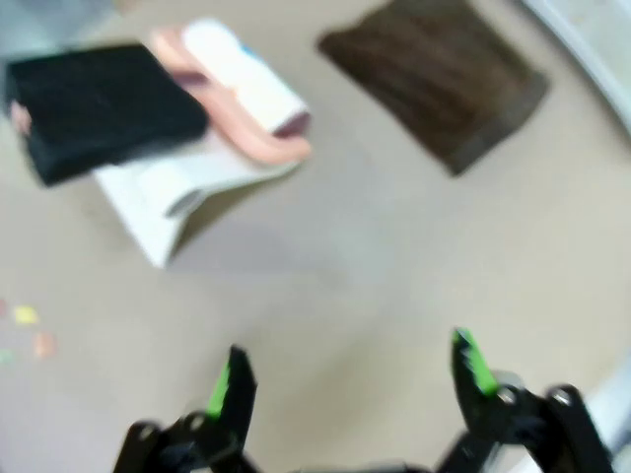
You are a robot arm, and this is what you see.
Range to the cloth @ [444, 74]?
From the viewpoint of this photo, the cloth @ [444, 74] is 25.7 centimetres away.
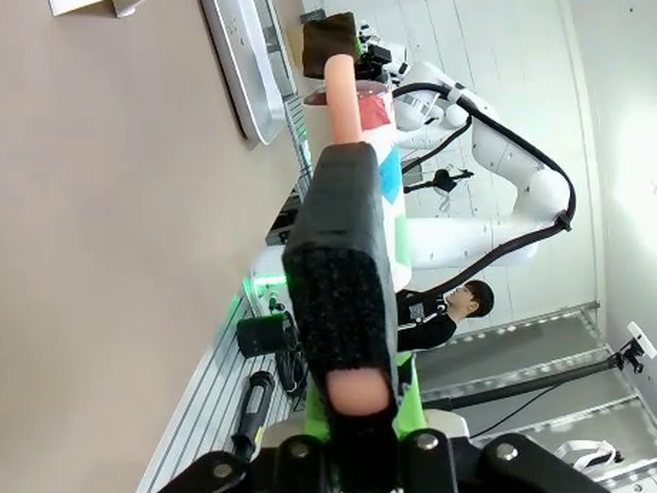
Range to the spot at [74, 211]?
From the viewpoint of this photo, the spot at [74, 211] is 35.3 centimetres away.
